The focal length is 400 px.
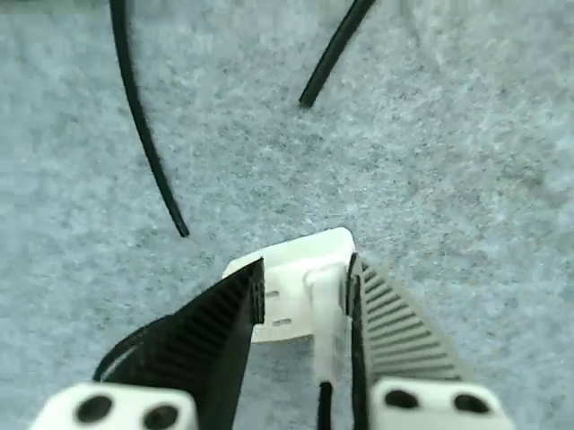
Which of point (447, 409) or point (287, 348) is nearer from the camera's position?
point (447, 409)

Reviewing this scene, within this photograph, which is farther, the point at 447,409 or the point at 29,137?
the point at 29,137

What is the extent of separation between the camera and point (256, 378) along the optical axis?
0.631 feet

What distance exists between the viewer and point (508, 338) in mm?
170

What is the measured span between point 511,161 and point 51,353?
0.683ft

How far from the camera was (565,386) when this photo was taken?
0.18m

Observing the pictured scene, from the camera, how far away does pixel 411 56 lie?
11.4 cm

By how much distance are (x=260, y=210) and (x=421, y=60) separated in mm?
70

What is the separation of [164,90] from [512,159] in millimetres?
110

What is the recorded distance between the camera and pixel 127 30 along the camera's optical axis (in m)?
0.11

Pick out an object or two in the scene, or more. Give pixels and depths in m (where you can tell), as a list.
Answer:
- white two-prong plug [327,309]
- white outlet block [282,270]: 0.136 m

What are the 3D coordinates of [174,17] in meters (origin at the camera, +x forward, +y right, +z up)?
(0.111, -0.031, 0.054)

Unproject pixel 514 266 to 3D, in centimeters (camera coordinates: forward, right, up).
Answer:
(15.0, 8.4, -1.9)

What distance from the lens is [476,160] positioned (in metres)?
0.13

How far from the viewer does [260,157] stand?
0.435 ft

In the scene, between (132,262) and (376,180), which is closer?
(376,180)

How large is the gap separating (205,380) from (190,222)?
74 mm

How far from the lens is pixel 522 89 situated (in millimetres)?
117
